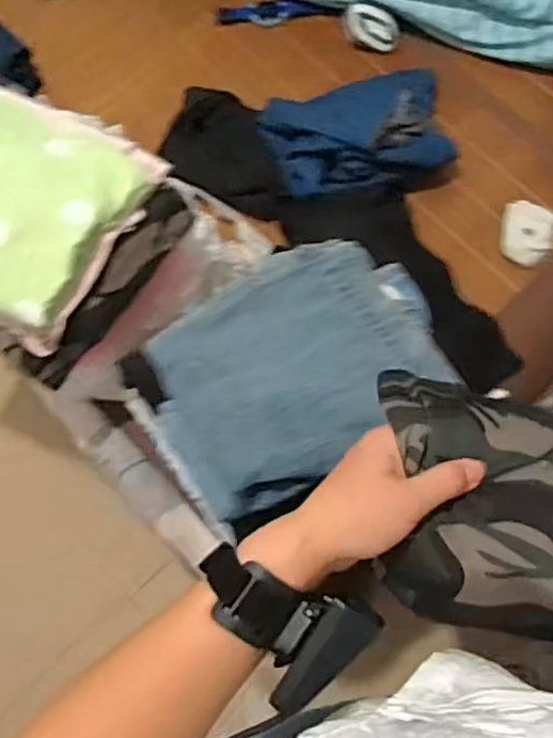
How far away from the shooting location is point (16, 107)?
32.53 inches

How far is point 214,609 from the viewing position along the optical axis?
0.369 meters

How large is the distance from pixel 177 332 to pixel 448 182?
0.625 meters

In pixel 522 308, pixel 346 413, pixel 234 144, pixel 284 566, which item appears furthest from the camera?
pixel 234 144

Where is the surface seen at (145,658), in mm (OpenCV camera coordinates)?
(-63, 145, 359)

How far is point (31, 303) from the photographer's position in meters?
0.765

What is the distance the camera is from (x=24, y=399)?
152.1 cm

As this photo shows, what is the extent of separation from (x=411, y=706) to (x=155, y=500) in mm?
620

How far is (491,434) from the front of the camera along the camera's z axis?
16.11 inches

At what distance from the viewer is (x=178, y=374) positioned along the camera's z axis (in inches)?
23.97

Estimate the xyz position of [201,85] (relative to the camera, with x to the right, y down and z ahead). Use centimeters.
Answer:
(-11.6, -46.4, 117.4)

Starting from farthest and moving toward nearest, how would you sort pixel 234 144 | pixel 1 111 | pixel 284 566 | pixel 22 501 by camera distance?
1. pixel 22 501
2. pixel 234 144
3. pixel 1 111
4. pixel 284 566

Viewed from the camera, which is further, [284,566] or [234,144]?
[234,144]

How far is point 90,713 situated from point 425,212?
34.72 inches

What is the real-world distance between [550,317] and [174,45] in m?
0.771

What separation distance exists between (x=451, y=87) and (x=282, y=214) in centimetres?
35.9

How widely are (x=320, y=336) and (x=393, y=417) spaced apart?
0.657 ft

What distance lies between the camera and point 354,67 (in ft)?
3.754

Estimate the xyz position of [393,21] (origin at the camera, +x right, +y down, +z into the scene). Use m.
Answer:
(0.194, -0.562, 1.120)

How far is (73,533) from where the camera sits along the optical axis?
140.5 cm

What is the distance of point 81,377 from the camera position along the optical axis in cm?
98.3

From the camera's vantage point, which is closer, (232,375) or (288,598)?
(288,598)

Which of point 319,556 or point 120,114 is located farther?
point 120,114
